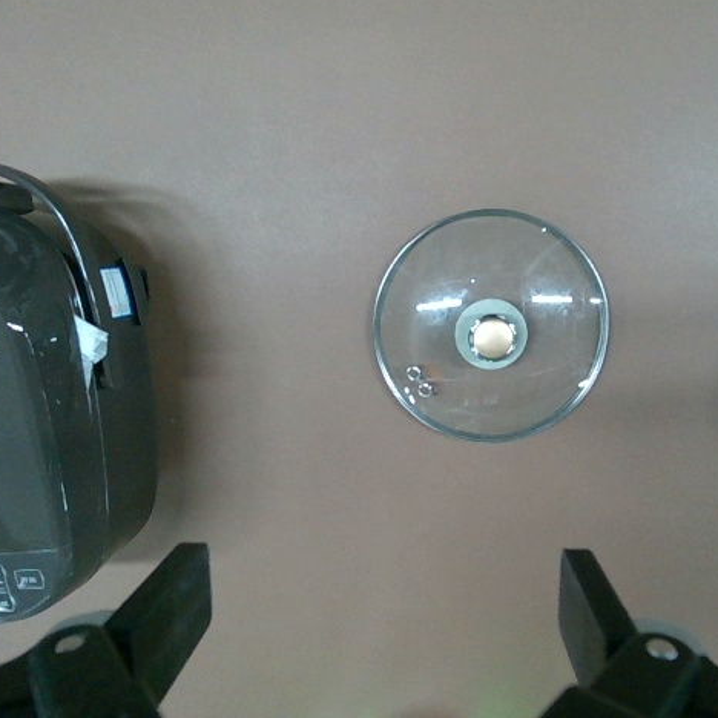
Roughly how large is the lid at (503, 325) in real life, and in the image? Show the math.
True span ≈ 23.8 cm
Endpoints: (375, 316), (606, 333)
Span in the image = √((606 − 375)² + (333 − 316)²) = 232 px
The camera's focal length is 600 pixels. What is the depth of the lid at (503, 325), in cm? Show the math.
Distance from the camera = focal length × true span / span in the image = 600 × 23.8 / 232 = 61.6 cm
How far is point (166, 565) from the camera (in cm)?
14.3
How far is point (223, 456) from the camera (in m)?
0.648
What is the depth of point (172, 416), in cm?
64.2
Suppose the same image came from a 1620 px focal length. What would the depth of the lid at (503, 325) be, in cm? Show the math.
Distance from the camera = focal length × true span / span in the image = 1620 × 23.8 / 232 = 166.2 cm
